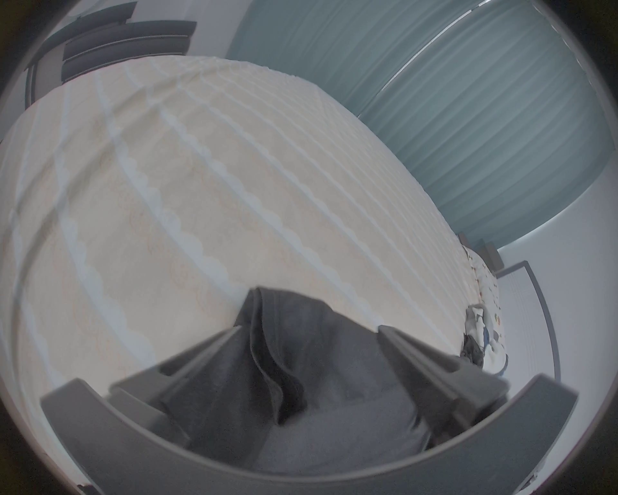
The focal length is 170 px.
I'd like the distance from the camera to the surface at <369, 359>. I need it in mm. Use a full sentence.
The surface at <369, 359> has a depth from the camera of 142 mm.
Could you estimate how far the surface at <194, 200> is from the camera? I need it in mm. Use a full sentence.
The camera is separated from the surface at <194, 200> by 128 mm.
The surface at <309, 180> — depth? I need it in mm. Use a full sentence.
The camera is separated from the surface at <309, 180> by 232 mm.
